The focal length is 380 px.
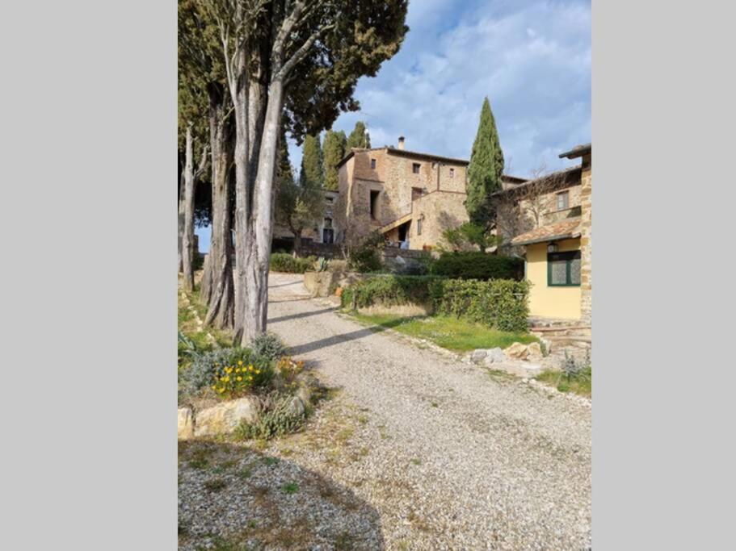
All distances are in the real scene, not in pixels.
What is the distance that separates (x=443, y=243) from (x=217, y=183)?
15.9m

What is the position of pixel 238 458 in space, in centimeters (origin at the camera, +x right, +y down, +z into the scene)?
(-132, 187, 393)

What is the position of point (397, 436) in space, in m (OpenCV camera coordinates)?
(0.36, 1.91, 4.50)

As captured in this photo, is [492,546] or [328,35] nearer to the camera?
[492,546]

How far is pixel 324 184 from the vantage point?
4131cm

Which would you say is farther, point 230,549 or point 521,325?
point 521,325

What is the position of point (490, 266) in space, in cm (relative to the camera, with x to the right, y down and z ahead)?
(531, -38, 1619)

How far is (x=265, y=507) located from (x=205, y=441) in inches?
56.9

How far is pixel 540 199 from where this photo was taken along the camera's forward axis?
18914mm

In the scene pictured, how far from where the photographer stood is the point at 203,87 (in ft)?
32.8

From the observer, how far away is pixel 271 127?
7.35 metres

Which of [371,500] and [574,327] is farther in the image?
[574,327]

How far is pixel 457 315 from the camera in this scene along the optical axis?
12.4 meters

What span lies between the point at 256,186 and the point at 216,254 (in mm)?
3995

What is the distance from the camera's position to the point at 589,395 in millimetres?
5718

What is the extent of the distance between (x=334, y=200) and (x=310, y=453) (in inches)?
1313

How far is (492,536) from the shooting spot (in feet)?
9.22

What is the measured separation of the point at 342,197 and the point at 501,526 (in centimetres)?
3316

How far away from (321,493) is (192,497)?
108 centimetres

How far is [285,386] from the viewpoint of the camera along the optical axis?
538cm

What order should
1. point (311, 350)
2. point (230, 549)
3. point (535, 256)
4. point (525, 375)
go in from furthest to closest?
point (535, 256) > point (311, 350) > point (525, 375) > point (230, 549)

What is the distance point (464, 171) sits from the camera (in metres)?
34.2

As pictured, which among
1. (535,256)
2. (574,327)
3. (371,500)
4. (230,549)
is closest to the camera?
(230,549)
